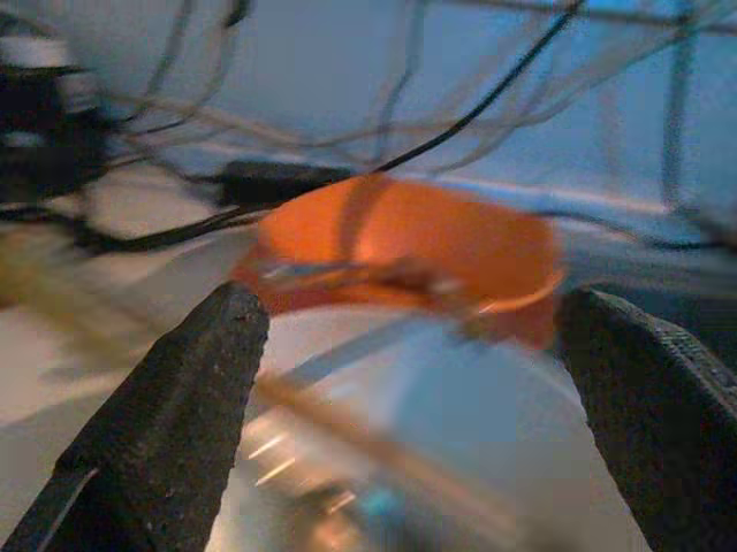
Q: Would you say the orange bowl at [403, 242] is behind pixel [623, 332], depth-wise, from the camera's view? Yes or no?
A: Yes
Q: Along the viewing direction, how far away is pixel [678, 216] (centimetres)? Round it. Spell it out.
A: Forty-six centimetres
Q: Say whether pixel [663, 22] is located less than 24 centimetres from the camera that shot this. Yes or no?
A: No
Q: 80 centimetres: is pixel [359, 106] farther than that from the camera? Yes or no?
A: No
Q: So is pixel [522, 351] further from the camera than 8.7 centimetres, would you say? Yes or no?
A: Yes
